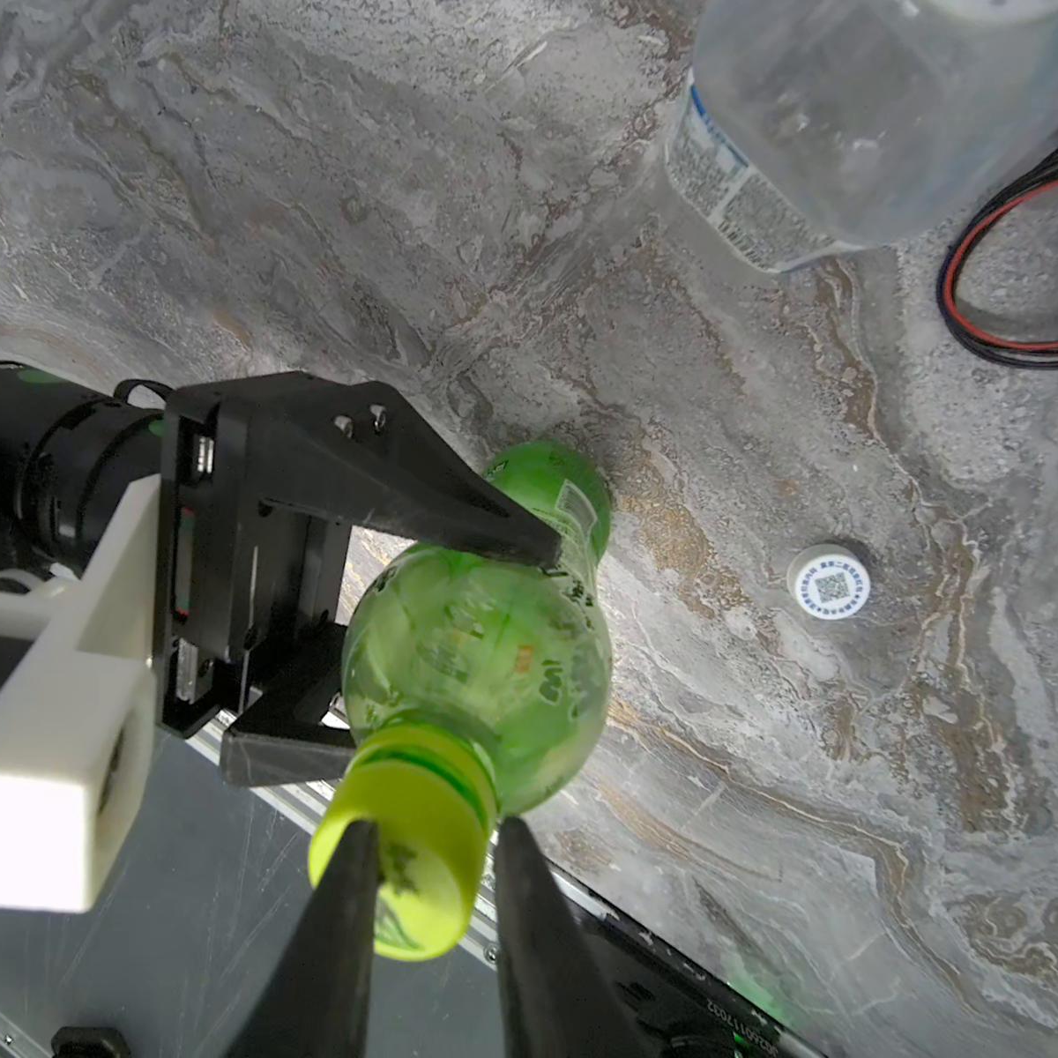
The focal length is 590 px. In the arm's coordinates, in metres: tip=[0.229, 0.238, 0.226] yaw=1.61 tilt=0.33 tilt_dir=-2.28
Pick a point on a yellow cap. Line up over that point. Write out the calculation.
Yellow cap: pixel (417, 784)
Going straight down, the gripper lands at: (449, 841)
Gap right in the image ~ -0.007 m
Gap up in the image ~ 0.005 m
Image right, in the arm's axes = (cos(yaw), sin(yaw)) = (cos(1.61), sin(1.61)) = (-0.039, 0.999)
Image up, in the arm's axes = (-sin(yaw), cos(yaw)) = (-0.999, -0.039)
Move = gap right * image right + gap up * image up = -0.007 * (-0.039, 0.999) + 0.005 * (-0.999, -0.039) = (-0.005, -0.007) m
New position = tip + move = (0.229, 0.238) + (-0.005, -0.007) = (0.224, 0.231) m
Distance to move = sqrt((-0.005)**2 + (-0.007)**2) = 0.009 m
Already lined up (within 0.02 m)? 0.009 < 0.02, so yes
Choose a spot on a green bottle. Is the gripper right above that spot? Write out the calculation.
Green bottle: pixel (476, 644)
Going straight down, the gripper lands at: (449, 841)
Gap right in the image ~ -0.004 m
Gap up in the image ~ 0.014 m
Image right, in the arm's axes = (cos(yaw), sin(yaw)) = (cos(1.61), sin(1.61)) = (-0.039, 0.999)
Image up, in the arm's axes = (-sin(yaw), cos(yaw)) = (-0.999, -0.039)
Move = gap right * image right + gap up * image up = -0.004 * (-0.039, 0.999) + 0.014 * (-0.999, -0.039) = (-0.014, -0.005) m
New position = tip + move = (0.229, 0.238) + (-0.014, -0.005) = (0.215, 0.233) m
Distance to move = sqrt((-0.014)**2 + (-0.005)**2) = 0.015 m
Lined up (within 0.02 m)? 0.015 < 0.02, so yes
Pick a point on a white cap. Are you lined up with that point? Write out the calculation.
White cap: pixel (829, 582)
Going straight down, the gripper lands at: (449, 841)
Gap right in the image ~ 0.125 m
Gap up in the image ~ -0.015 m (measured in the arm's xy plane; from this camera angle, the point appears above the landing spot)
Image right, in the arm's axes = (cos(yaw), sin(yaw)) = (cos(1.61), sin(1.61)) = (-0.039, 0.999)
Image up, in the arm's axes = (-sin(yaw), cos(yaw)) = (-0.999, -0.039)
Move = gap right * image right + gap up * image up = 0.125 * (-0.039, 0.999) + (-0.015) * (-0.999, -0.039) = (0.010, 0.125) m
New position = tip + move = (0.229, 0.238) + (0.010, 0.125) = (0.239, 0.363) m
Distance to move = sqrt(0.010**2 + 0.125**2) = 0.125 m
Lined up (within 0.02 m)? 0.125 >= 0.02, so no
